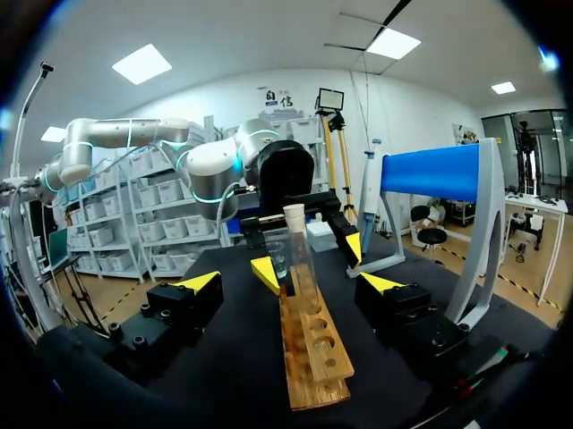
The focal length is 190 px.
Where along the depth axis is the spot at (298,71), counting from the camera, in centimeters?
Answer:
221.5 centimeters.
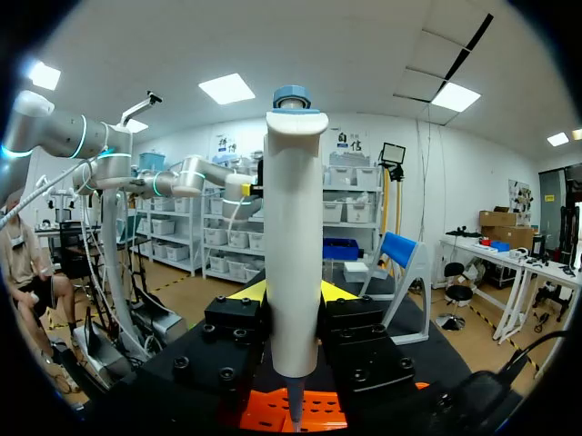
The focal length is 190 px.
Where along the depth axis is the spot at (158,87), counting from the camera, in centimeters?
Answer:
166.6 centimeters.
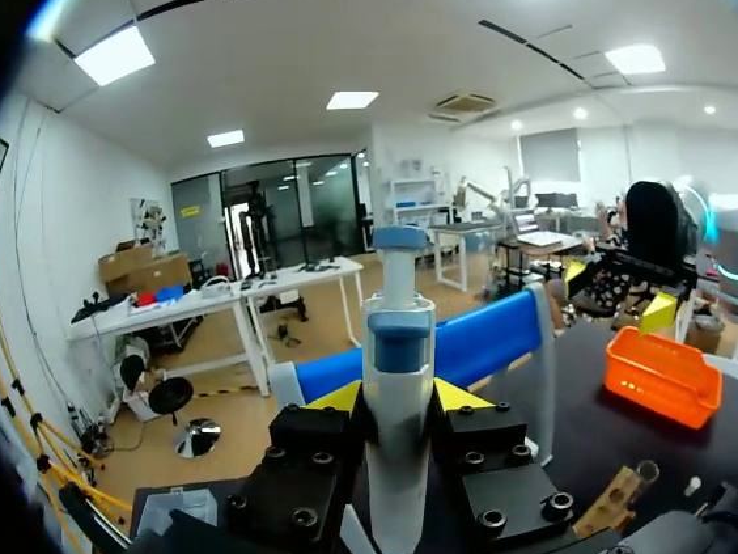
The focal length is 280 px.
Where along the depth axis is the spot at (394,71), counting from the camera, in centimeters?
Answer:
243.2 centimeters.
